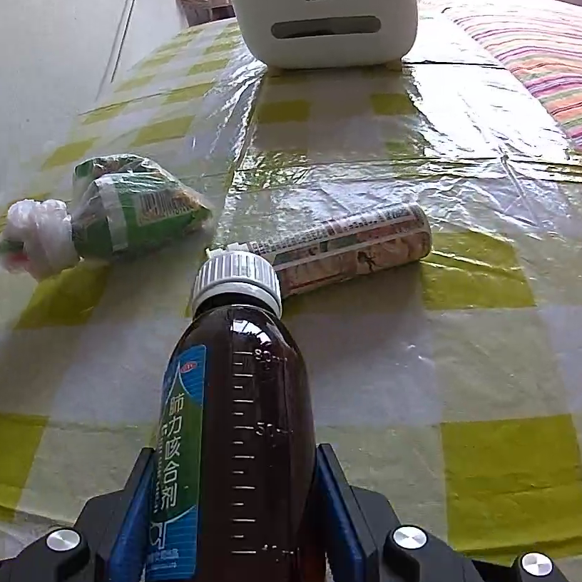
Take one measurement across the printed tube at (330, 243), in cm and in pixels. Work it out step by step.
Physical size ≈ 2.8 cm
Opposite edges: (325, 221), (340, 282)
Apparent size = sqrt((340 - 325)^2 + (282 - 221)^2) = 63 px
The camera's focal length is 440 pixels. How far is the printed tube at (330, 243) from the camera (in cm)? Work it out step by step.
Depth = focal length * physical size / apparent size = 440 * 2.8 / 63 = 19.6 cm
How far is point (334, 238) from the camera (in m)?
0.187
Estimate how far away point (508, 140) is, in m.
0.259
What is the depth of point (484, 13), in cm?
57.2
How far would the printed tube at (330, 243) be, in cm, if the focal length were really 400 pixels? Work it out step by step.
Depth = focal length * physical size / apparent size = 400 * 2.8 / 63 = 17.8 cm
